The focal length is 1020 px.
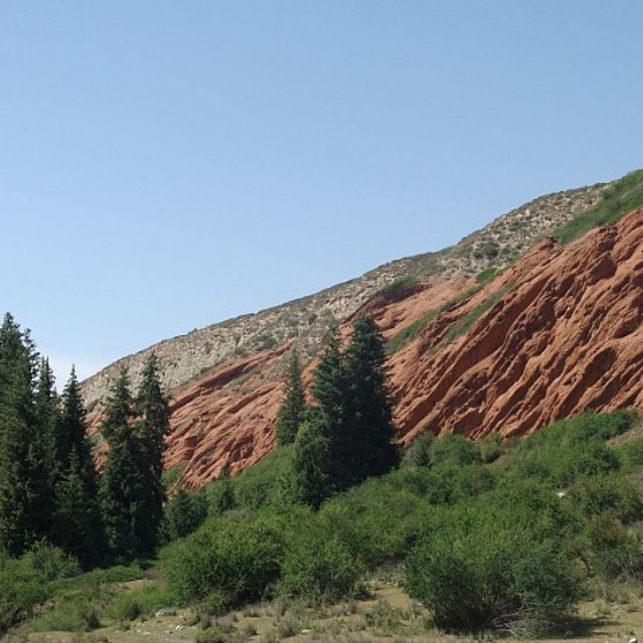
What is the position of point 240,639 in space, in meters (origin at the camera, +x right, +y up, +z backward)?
(-2.28, -8.89, -28.18)

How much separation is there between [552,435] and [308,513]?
544 inches

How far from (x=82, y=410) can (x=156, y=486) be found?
6.61 m

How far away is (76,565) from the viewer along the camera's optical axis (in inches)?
1857

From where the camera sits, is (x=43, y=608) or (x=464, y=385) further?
(x=464, y=385)

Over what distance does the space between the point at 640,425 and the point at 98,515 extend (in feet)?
93.3

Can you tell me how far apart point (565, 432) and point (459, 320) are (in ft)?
70.8

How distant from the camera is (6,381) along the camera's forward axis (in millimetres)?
61157

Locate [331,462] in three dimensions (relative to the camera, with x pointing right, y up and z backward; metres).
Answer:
(0.56, -7.76, -55.78)

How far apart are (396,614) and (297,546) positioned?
641 cm

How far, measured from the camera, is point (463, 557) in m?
26.0

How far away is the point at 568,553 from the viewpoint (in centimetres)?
2974

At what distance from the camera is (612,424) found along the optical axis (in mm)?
46495

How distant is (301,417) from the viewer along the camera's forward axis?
69502 millimetres

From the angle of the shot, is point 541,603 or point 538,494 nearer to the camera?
point 541,603

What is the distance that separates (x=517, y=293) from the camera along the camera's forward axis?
203 ft

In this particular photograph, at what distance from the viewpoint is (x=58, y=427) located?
191 ft

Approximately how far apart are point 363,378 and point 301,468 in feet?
23.6

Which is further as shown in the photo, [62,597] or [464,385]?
[464,385]

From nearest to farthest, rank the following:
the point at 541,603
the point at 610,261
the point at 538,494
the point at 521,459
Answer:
the point at 541,603 < the point at 538,494 < the point at 521,459 < the point at 610,261

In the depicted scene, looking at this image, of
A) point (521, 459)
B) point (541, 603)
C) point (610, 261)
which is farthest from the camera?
point (610, 261)

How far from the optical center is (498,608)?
2616 cm

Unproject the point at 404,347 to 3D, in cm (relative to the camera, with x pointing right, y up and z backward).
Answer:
(612, -195, -7490)
